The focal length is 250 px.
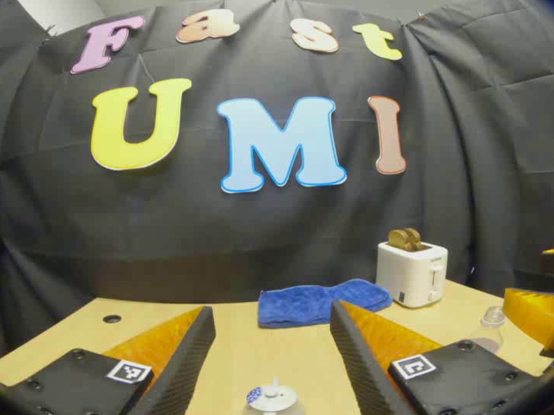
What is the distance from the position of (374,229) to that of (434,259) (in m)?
0.264

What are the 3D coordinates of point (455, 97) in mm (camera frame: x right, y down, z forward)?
(775, -524, 744)

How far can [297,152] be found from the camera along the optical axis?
73.1 centimetres

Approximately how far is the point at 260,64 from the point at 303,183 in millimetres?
499

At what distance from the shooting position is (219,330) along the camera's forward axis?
0.549m

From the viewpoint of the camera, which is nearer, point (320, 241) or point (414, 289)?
point (414, 289)

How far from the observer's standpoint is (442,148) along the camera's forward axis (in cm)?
77.0

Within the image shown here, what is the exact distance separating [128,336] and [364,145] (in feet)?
3.096

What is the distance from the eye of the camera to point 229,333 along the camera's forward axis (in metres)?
0.538

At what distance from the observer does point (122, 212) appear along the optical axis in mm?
637

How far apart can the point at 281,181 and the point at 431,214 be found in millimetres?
562

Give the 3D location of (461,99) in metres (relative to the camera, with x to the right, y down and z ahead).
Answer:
(0.803, -0.514, 0.734)

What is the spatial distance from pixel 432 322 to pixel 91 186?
1.051 m

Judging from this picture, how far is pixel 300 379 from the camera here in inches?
13.59

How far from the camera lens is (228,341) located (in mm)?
497

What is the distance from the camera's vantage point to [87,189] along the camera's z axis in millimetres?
605

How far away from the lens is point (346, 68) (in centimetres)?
75.2

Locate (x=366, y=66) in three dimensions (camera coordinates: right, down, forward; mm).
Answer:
(354, -613, 761)

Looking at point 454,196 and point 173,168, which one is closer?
point 173,168

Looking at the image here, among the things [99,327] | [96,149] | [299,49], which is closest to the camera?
[99,327]

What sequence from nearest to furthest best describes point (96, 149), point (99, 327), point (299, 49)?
point (99, 327) → point (96, 149) → point (299, 49)

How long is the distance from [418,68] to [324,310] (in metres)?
1.105

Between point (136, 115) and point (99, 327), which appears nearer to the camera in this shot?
point (99, 327)
